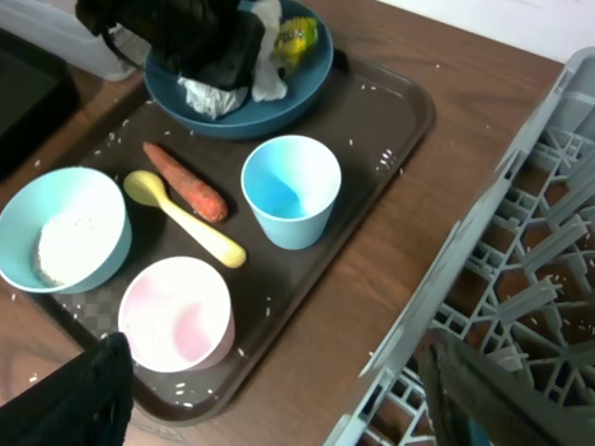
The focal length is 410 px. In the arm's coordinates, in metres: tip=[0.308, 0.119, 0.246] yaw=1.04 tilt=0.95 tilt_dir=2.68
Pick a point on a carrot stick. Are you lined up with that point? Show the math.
Carrot stick: at (198, 193)
Spot straight below the gripper: (301, 423)
Gap right in the image ≈ -0.088 m
Gap up in the image ≈ 0.189 m
Image right, in the arm's axes = (cos(yaw), sin(yaw)) = (cos(1.04), sin(1.04)) = (0.506, 0.862)
Image up, in the arm's axes = (-sin(yaw), cos(yaw)) = (-0.862, 0.506)
Move = gap right × image right + gap up × image up = -0.088 × (0.506, 0.862) + 0.189 × (-0.862, 0.506) = (-0.207, 0.020) m
New position = tip + move = (0.308, 0.119) + (-0.207, 0.020) = (0.101, 0.139) m
Length of the move = √((-0.207)² + 0.020²) = 0.208 m
Lined up (within 0.02 m)? 0.208 ≥ 0.02, so no
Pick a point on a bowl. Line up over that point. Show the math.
Bowl: at (74, 196)
Spot straight below the gripper: (301, 423)
Gap right in the image ≈ -0.213 m
Gap up in the image ≈ 0.195 m
Image right, in the arm's axes = (cos(yaw), sin(yaw)) = (cos(1.04), sin(1.04)) = (0.506, 0.862)
Image up, in the arm's axes = (-sin(yaw), cos(yaw)) = (-0.862, 0.506)
Move = gap right × image right + gap up × image up = -0.213 × (0.506, 0.862) + 0.195 × (-0.862, 0.506) = (-0.276, -0.085) m
New position = tip + move = (0.308, 0.119) + (-0.276, -0.085) = (0.032, 0.034) m
Length of the move = √((-0.276)² + (-0.085)²) = 0.289 m
Lined up before moving (within 0.02 m)? 0.289 ≥ 0.02, so no
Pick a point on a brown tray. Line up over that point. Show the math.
Brown tray: at (370, 117)
Spot straight below the gripper: (301, 423)
Gap right in the image ≈ 0.084 m
Gap up in the image ≈ 0.290 m
Image right, in the arm's axes = (cos(yaw), sin(yaw)) = (cos(1.04), sin(1.04)) = (0.506, 0.862)
Image up, in the arm's axes = (-sin(yaw), cos(yaw)) = (-0.862, 0.506)
Move = gap right × image right + gap up × image up = 0.084 × (0.506, 0.862) + 0.290 × (-0.862, 0.506) = (-0.207, 0.219) m
New position = tip + move = (0.308, 0.119) + (-0.207, 0.219) = (0.101, 0.338) m
Length of the move = √((-0.207)² + 0.219²) = 0.301 m
Lined up before moving (within 0.02 m)? 0.301 ≥ 0.02, so no
